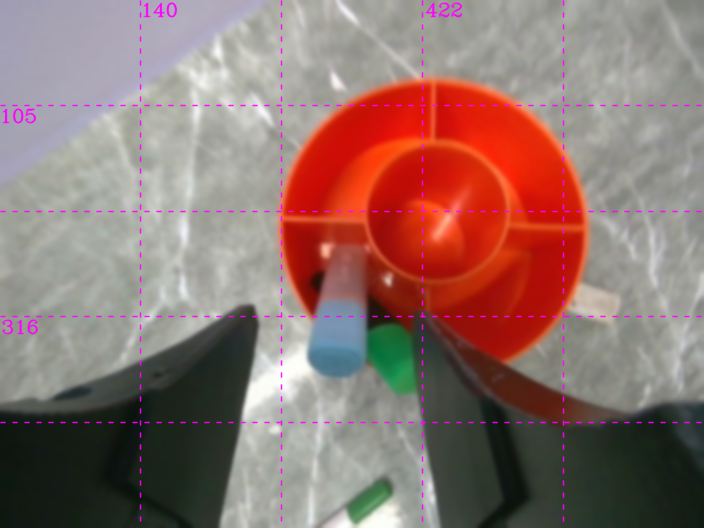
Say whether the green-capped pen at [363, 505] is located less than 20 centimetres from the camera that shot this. no
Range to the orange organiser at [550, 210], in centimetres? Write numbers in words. twenty-two centimetres
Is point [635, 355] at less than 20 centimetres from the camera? no
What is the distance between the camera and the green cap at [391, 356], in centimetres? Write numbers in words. nineteen centimetres
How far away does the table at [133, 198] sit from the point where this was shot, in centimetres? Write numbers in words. thirty-two centimetres
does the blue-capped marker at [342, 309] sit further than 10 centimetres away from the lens yes
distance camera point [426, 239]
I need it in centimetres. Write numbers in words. twenty-four centimetres
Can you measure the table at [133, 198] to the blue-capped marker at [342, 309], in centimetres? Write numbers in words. twenty-two centimetres
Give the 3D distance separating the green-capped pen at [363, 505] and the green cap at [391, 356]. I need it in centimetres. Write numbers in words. fifteen centimetres
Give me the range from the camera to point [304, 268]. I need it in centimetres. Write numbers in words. twenty-three centimetres
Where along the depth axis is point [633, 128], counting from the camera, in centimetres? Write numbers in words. thirty centimetres
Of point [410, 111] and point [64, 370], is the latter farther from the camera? yes
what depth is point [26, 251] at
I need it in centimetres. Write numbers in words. thirty-two centimetres
